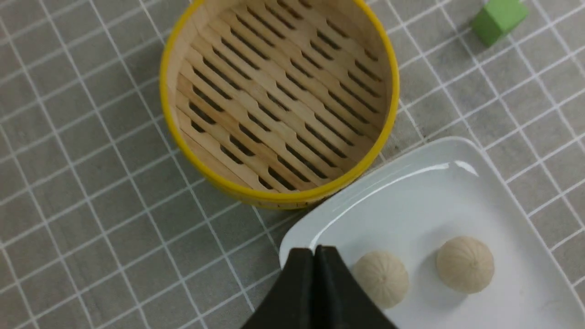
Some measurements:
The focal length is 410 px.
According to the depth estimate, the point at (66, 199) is forty-three centimetres from the camera.
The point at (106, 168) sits forty-three centimetres from the camera.
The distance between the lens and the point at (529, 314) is forty centimetres.
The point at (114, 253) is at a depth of forty-two centimetres.
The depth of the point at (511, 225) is forty-one centimetres.
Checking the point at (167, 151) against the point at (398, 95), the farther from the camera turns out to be the point at (167, 151).
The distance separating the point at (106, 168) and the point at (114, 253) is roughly nine centimetres.
